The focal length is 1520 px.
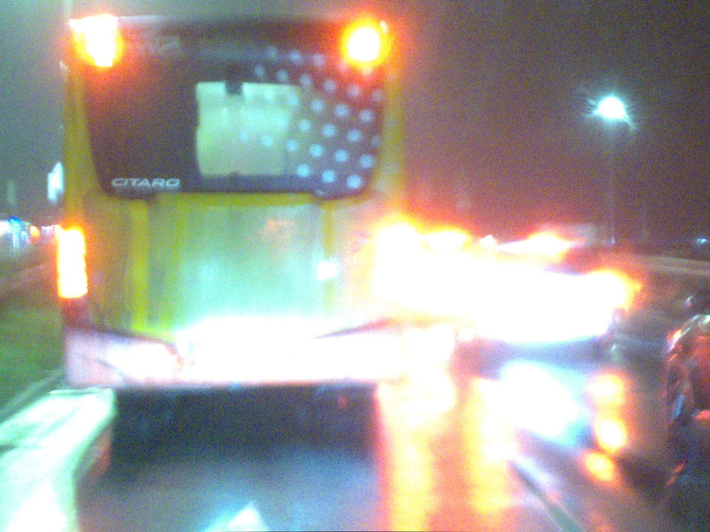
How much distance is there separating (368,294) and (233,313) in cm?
97

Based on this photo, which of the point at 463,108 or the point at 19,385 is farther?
the point at 463,108

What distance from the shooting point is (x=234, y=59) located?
10740mm

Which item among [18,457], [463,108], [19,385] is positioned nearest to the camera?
[18,457]

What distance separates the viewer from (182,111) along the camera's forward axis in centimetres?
1068

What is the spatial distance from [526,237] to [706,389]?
8.93 m

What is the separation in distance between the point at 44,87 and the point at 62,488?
2947 mm

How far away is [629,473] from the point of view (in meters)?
9.77

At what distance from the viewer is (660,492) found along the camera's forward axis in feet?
29.7

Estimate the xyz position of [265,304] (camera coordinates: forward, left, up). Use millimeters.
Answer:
(10719, 634, -269)

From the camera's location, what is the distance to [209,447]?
1082 centimetres

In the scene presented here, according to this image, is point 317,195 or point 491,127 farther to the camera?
point 491,127

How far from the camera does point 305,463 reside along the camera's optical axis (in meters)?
10.5

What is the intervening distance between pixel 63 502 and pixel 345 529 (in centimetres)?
259

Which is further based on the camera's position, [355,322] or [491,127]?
[491,127]

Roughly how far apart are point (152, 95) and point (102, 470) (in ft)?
8.62

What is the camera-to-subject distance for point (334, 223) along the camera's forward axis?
424 inches

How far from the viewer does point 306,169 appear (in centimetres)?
1075

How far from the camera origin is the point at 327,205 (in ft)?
35.3

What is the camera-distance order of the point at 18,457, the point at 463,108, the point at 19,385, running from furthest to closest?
the point at 463,108, the point at 19,385, the point at 18,457

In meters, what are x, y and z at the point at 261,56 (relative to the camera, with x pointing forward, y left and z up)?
(10.73, 0.66, 1.47)

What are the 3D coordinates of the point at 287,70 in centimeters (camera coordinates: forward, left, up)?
(1075, 48, 137)

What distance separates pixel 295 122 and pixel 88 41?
1.57 meters
